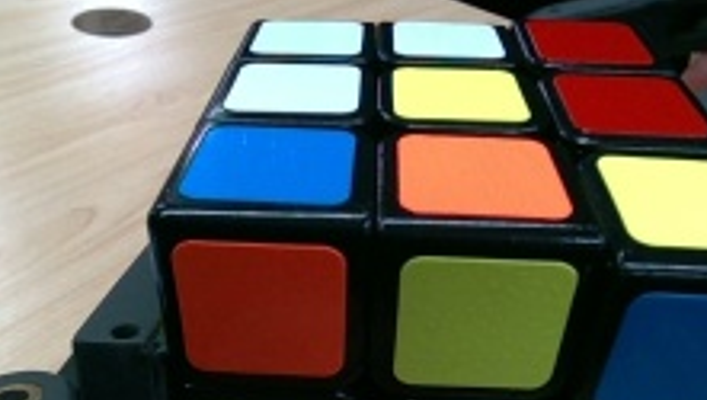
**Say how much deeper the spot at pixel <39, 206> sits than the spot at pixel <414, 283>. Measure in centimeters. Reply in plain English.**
The spot at pixel <39, 206> is farther by 23.0 centimeters.

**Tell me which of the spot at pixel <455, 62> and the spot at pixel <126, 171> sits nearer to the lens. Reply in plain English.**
It looks like the spot at pixel <455, 62> is nearer.

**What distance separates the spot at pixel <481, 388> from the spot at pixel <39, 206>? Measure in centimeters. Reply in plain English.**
26.4 centimeters

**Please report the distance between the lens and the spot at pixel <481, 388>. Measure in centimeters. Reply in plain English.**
Around 6.6 centimeters.

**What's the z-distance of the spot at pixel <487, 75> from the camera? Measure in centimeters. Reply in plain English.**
The spot at pixel <487, 75> sits about 7.6 centimeters away.

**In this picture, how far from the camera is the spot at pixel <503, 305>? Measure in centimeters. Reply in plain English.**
Maybe 6.0 centimeters.

